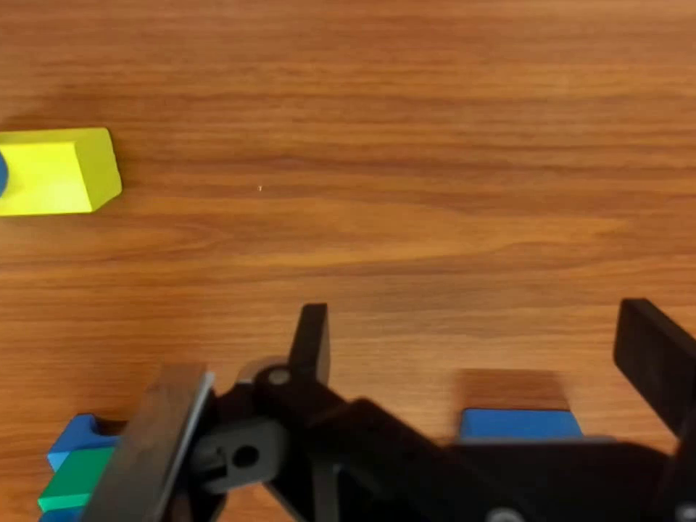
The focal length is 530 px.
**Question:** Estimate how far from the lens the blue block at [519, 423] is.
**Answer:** About 27.9 cm

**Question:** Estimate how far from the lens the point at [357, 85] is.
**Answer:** About 22.5 cm

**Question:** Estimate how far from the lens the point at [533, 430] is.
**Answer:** About 27.4 cm

